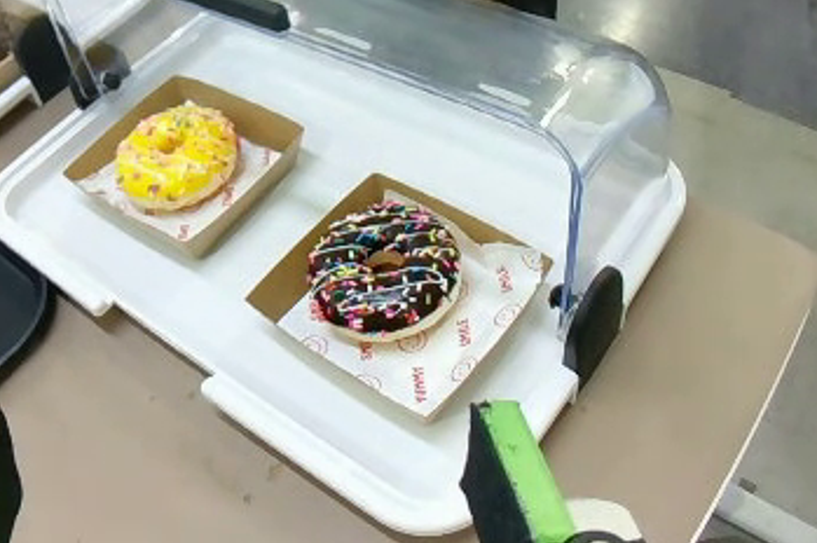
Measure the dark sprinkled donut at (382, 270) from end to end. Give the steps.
Physical size ≈ 9.3 cm
Edge pixels: (312, 300), (455, 241)
Apparent size = √((455 - 312)² + (300 - 241)²) = 155 px
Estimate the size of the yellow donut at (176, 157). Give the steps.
Physical size ≈ 9.6 cm
Edge pixels: (121, 187), (236, 129)
Apparent size = √((236 - 121)² + (187 - 129)²) = 129 px
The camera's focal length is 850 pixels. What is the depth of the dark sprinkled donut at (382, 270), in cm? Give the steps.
Depth = focal length · physical size / apparent size = 850 · 9.3 / 155 = 51.0 cm
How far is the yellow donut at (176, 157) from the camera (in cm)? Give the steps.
Depth = focal length · physical size / apparent size = 850 · 9.6 / 129 = 63.3 cm
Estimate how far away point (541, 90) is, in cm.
38.7
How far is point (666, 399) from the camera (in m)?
0.45
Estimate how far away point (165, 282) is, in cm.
57.6
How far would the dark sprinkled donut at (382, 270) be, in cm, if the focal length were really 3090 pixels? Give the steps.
Depth = focal length · physical size / apparent size = 3090 · 9.3 / 155 = 185.4 cm
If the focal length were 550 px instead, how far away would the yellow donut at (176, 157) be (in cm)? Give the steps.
Depth = focal length · physical size / apparent size = 550 · 9.6 / 129 = 40.9 cm
